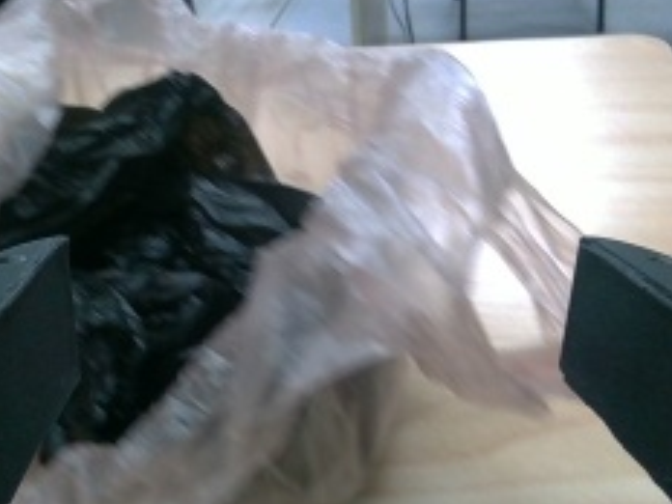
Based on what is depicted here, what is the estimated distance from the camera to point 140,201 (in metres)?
0.21

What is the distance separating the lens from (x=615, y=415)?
0.299ft

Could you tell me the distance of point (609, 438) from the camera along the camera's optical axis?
23.1 centimetres

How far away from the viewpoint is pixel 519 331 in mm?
271

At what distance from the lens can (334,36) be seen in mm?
2174

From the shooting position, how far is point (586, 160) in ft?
1.19

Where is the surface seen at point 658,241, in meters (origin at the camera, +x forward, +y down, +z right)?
(0.306, -0.005, 0.147)

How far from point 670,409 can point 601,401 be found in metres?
0.01

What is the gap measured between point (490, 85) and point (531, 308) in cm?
21.5

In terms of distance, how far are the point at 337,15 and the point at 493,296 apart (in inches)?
87.36

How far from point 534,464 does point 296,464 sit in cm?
8.6

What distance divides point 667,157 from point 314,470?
0.889 ft

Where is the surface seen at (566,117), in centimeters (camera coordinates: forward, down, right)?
(39.9, -8.3, 13.9)

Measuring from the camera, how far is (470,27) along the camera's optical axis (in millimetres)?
2127

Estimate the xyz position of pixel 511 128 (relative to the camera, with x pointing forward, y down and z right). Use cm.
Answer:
(39.5, -7.5, 10.5)

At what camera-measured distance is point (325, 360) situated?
15.8 centimetres

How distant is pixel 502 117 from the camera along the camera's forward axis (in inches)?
15.98
